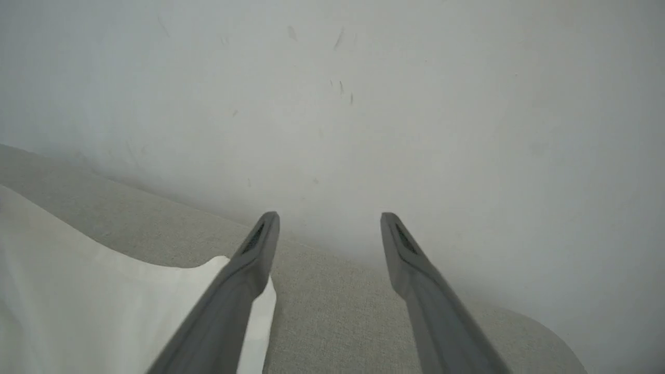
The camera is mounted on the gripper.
(1) Which is more close to camera, pixel <340, 26> or pixel <395, 175>? Answer in a sentence.
Solution: I'd say pixel <340, 26>.
(2) Give the depth of pixel <501, 227> relative to the camera. Tell me briefly.
Solution: Estimated at 40.9cm.
(3) Give an estimate of the distance between pixel <501, 227> and pixel <340, 26>. Tell me briefly.
Solution: Straight line: 38.7cm.
(4) Would pixel <428, 156> be more than 30cm from the camera in this shot?
Solution: Yes.
(5) How far back from the lens is pixel <152, 264>? Tell me briefly.
Solution: Looks like 28.4cm.
(6) What's the camera's distance to pixel <274, 177>? Tell me briefly.
Solution: Roughly 46.4cm.
